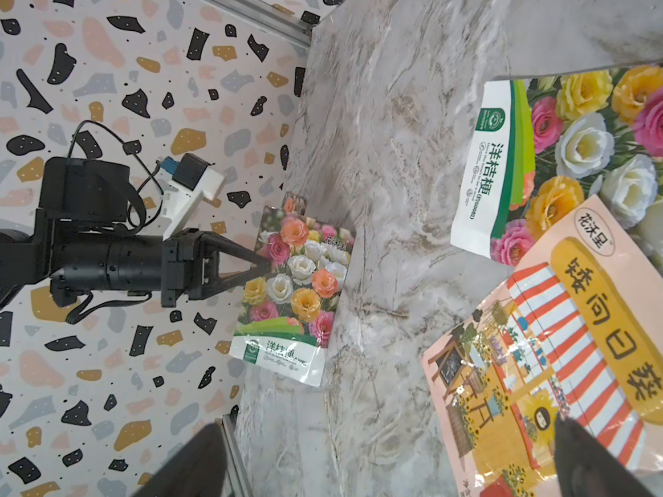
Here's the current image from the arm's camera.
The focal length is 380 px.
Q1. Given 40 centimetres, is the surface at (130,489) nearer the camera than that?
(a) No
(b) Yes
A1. (a)

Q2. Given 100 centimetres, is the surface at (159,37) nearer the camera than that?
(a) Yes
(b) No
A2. (a)

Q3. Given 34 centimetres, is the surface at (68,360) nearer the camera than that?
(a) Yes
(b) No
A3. (b)

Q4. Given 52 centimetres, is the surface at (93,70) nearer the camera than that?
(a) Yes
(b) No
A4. (b)

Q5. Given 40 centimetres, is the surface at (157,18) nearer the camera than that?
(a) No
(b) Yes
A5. (a)

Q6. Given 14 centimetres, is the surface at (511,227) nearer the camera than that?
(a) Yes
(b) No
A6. (b)

